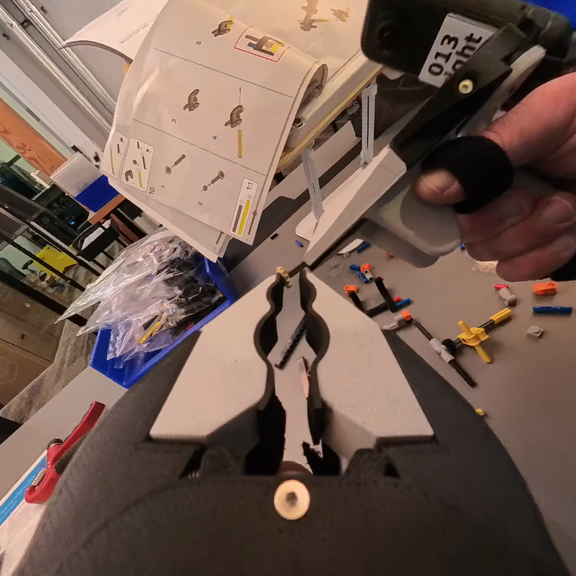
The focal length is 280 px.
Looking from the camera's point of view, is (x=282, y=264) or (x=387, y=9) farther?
(x=282, y=264)

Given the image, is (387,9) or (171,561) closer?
(171,561)

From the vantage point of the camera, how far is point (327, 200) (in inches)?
21.16

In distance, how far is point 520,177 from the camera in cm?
14.3

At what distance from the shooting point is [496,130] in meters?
0.128

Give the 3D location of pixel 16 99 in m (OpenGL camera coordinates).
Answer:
(-2.610, 1.798, -2.915)

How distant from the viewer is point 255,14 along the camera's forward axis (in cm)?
36.8

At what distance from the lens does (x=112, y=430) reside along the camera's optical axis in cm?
6.4

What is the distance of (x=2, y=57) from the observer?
9.085ft

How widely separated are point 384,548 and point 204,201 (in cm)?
35.3

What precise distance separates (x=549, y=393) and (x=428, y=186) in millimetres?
185

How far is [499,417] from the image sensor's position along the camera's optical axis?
0.201 m

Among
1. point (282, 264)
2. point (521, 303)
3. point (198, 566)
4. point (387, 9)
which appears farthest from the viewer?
point (282, 264)

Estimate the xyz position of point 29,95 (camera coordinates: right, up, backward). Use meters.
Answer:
(-2.492, 1.846, -2.920)

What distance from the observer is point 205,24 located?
1.061 feet

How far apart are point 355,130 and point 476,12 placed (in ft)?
1.778

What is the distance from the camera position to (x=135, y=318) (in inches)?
16.08

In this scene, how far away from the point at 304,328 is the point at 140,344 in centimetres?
24.5

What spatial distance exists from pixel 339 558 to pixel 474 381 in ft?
0.784

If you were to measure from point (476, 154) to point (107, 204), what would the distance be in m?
1.707

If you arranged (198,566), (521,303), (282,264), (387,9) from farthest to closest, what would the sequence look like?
1. (282,264)
2. (521,303)
3. (387,9)
4. (198,566)

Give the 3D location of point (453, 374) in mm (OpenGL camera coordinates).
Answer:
(144, -76, -237)
